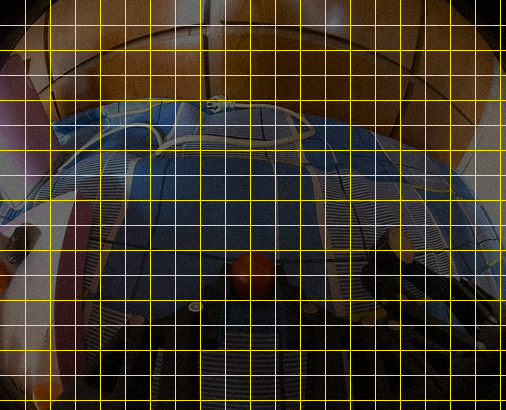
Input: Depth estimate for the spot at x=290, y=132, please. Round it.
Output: 23 cm
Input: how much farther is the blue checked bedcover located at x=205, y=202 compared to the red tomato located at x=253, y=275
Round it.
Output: 5 cm
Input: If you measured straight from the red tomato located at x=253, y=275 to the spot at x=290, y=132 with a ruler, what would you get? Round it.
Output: 19 cm
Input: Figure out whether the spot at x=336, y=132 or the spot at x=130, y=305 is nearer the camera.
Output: The spot at x=130, y=305
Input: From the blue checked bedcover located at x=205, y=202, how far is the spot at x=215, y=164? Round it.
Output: 4 cm
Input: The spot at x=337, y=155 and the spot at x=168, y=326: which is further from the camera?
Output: The spot at x=337, y=155
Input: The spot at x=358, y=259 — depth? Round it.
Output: 13 cm
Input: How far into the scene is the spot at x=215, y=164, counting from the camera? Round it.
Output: 17 cm
